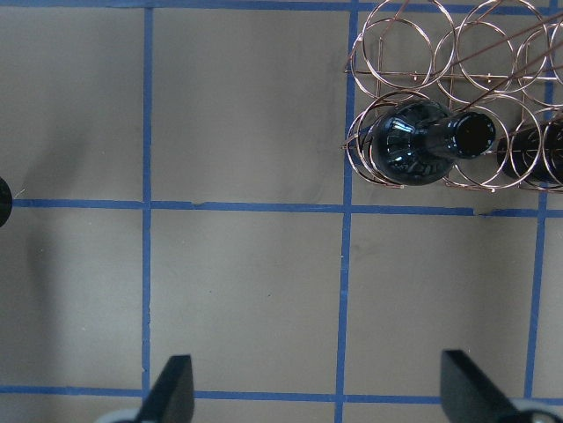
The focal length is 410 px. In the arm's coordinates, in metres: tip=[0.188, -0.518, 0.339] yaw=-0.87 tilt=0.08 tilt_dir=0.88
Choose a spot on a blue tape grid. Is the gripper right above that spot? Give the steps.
Blue tape grid: at (339, 398)
Going straight down, the gripper lands at: (298, 254)
Error right in the picture ≈ 0.049 m
Error up in the picture ≈ -0.185 m
Picture right, in the arm's axes = (cos(yaw), sin(yaw)) = (cos(-0.87), sin(-0.87)) = (0.645, -0.764)
Picture up, in the arm's axes = (-sin(yaw), cos(yaw)) = (0.764, 0.645)
Move = error right × picture right + error up × picture up = 0.049 × (0.645, -0.764) + (-0.185) × (0.764, 0.645) = (-0.110, -0.157) m
Target = tip + move = (0.188, -0.518) + (-0.110, -0.157) = (0.078, -0.675) m
Length of the move = √((-0.110)² + (-0.157)²) = 0.192 m
Lined up (within 0.02 m)? 0.192 ≥ 0.02, so no
